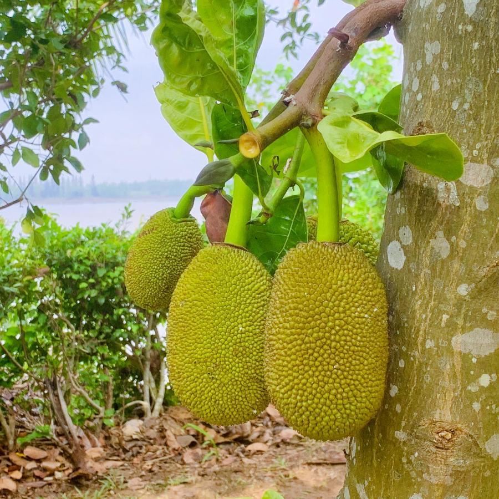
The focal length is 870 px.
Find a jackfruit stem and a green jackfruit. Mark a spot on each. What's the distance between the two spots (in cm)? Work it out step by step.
Jackfruit stem: pixel (326, 188), depth ≈ 125.2 cm
Green jackfruit: pixel (326, 341), depth ≈ 116.1 cm
Difference in the image plane ≈ 20.9 cm
Depth difference = 125.2 - 116.1 = 9.1 cm
Straight-line distance = sqrt(difference in the image plane^2 + depth difference^2) = sqrt(20.9^2 + 9.1^2) = 22.8 cm
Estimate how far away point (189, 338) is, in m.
1.296
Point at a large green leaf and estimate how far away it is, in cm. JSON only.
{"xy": [396, 144], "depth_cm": 106.6}
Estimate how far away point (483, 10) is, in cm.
116.7
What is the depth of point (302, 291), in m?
1.197
